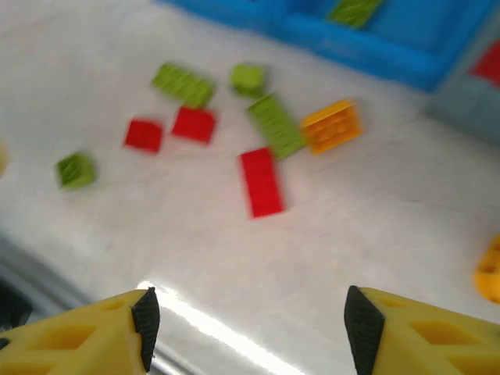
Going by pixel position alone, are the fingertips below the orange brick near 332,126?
Yes.
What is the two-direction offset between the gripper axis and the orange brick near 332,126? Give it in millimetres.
Move 75 mm right and 1 mm up.
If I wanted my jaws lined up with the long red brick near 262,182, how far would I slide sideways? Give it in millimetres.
From here, 12 mm right.
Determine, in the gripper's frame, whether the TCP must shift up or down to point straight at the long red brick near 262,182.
The gripper should go down.
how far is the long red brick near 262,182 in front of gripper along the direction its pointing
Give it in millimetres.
193 mm along the approach axis.
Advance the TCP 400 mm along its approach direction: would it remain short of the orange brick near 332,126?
No
